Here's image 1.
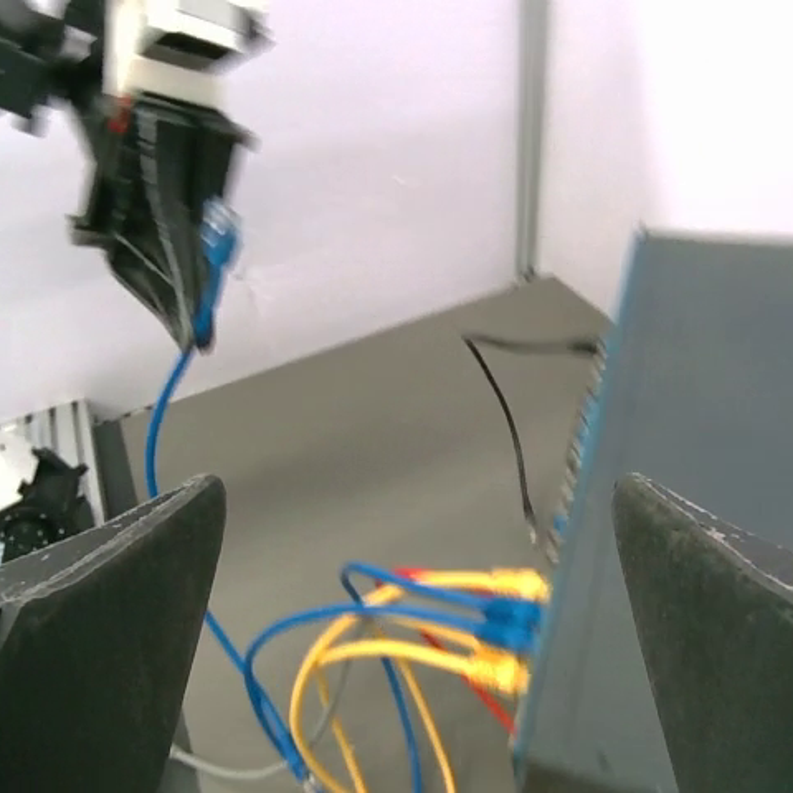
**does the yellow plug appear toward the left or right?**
right

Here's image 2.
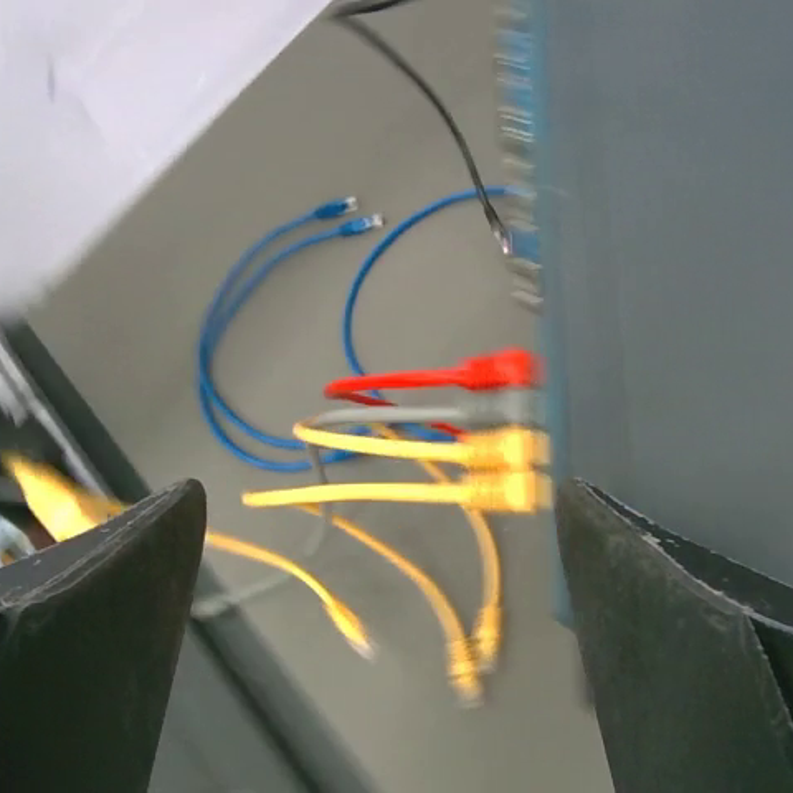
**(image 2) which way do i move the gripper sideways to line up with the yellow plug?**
left

